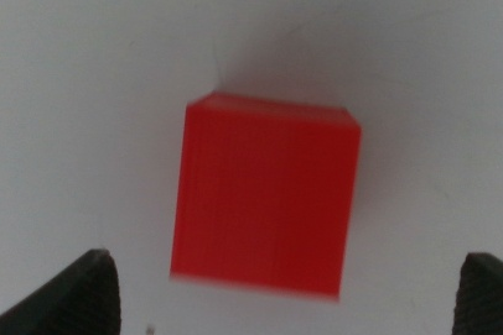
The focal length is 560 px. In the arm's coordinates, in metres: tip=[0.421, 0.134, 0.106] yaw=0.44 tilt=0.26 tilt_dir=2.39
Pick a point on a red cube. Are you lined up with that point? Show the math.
Red cube: pixel (266, 195)
Spot straight below the gripper: (295, 232)
Offset right in the picture ≈ -0.008 m
Offset up in the picture ≈ 0.011 m
Picture right, in the arm's axes = (cos(yaw), sin(yaw)) = (cos(0.44), sin(0.44)) = (0.905, 0.426)
Picture up, in the arm's axes = (-sin(yaw), cos(yaw)) = (-0.426, 0.905)
Move = offset right × picture right + offset up × picture up = -0.008 × (0.905, 0.426) + 0.011 × (-0.426, 0.905) = (-0.012, 0.007) m
Goal = tip + move = (0.421, 0.134) + (-0.012, 0.007) = (0.409, 0.141) m
Length of the move = √((-0.012)² + 0.007²) = 0.014 m
Lined up (within 0.02 m)? 0.014 < 0.02, so yes
